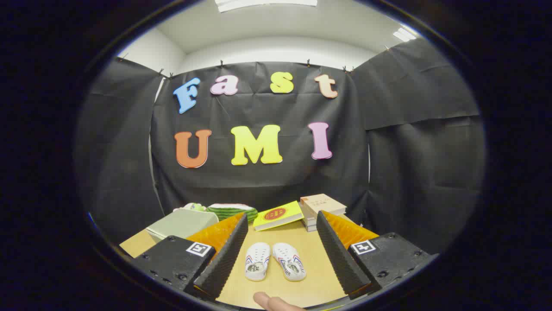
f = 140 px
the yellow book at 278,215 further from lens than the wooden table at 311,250 yes
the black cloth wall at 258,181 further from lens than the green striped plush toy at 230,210 yes
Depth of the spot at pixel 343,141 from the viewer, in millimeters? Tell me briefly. The spot at pixel 343,141 is at a depth of 1016 millimeters.
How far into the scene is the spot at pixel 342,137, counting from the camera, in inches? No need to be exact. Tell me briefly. Along the camera's viewing axis, the spot at pixel 342,137 is 40 inches out.
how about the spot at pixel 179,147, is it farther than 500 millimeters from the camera yes
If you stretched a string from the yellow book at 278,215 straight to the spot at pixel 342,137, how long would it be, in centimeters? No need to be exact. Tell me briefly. The distance from the yellow book at 278,215 to the spot at pixel 342,137 is 81 centimeters.
